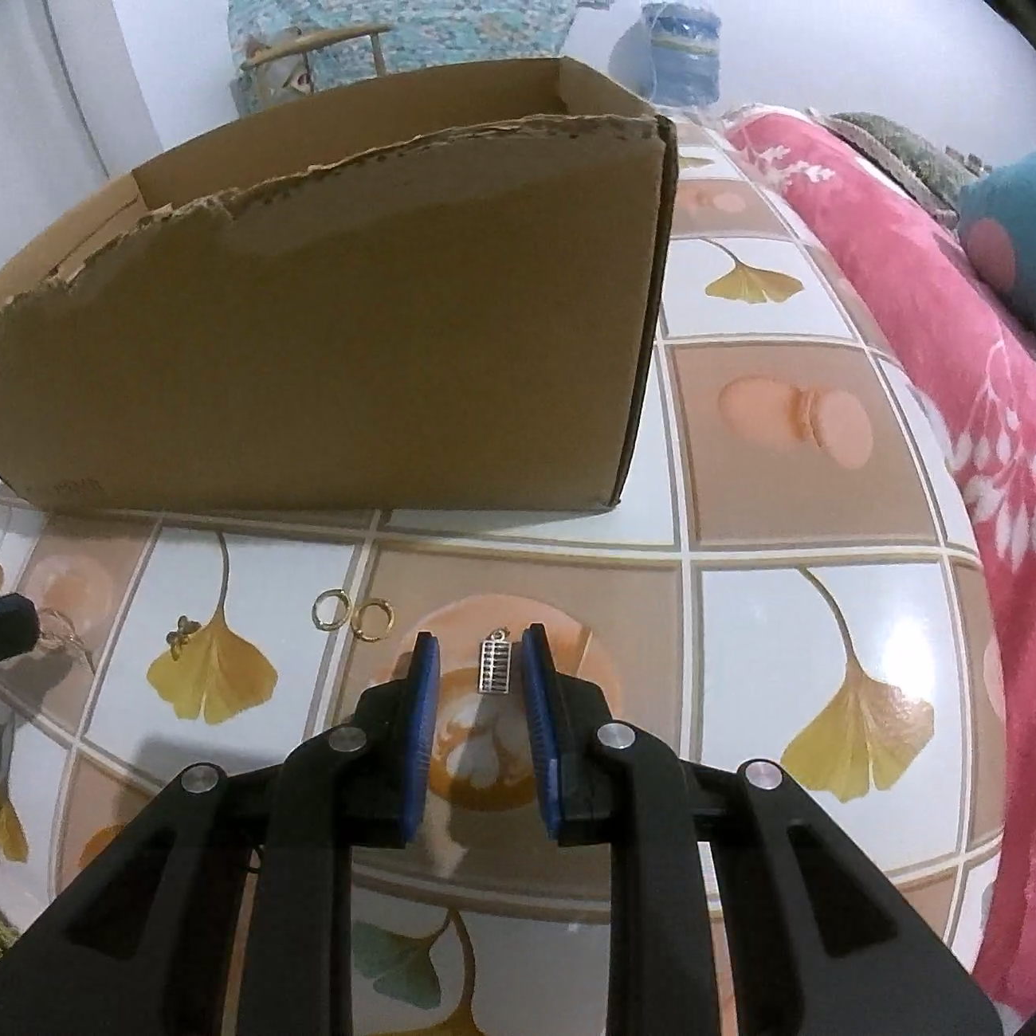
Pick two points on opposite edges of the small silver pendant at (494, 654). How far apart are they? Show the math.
True span ~ 1.8 cm
Endpoints: (492, 693), (497, 629)
Span in pixels = sqrt((497 - 492)**2 + (693 - 629)**2) = 64 px
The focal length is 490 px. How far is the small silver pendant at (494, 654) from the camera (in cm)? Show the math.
Depth = focal length * true span / span in pixels = 490 * 1.8 / 64 = 13.8 cm
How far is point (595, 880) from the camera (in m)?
0.094
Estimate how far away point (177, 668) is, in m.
0.137
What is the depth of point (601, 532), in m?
0.146
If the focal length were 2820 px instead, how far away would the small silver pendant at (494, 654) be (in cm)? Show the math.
Depth = focal length * true span / span in pixels = 2820 * 1.8 / 64 = 79.3 cm
